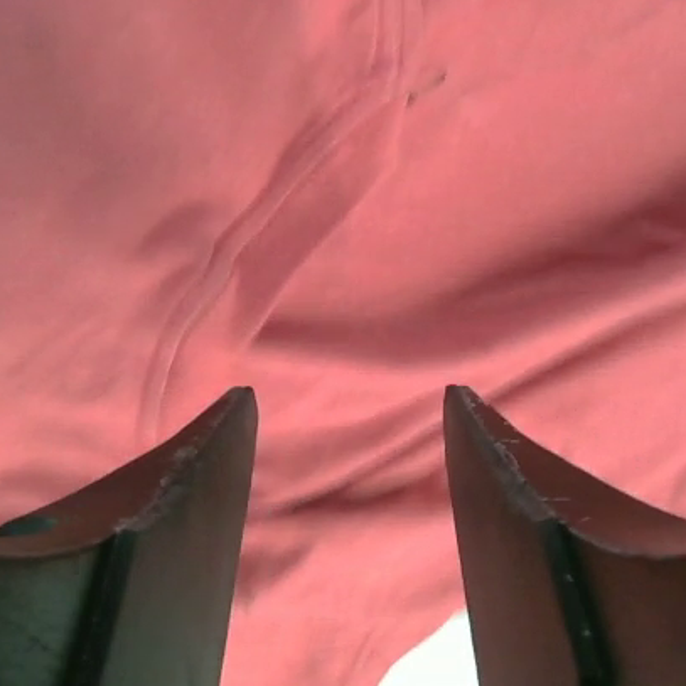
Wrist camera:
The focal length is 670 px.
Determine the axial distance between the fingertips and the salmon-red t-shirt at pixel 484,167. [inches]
4.2
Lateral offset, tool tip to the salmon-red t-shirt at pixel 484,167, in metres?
right 0.049
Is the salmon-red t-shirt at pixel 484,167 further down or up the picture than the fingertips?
up
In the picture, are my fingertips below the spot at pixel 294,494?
no
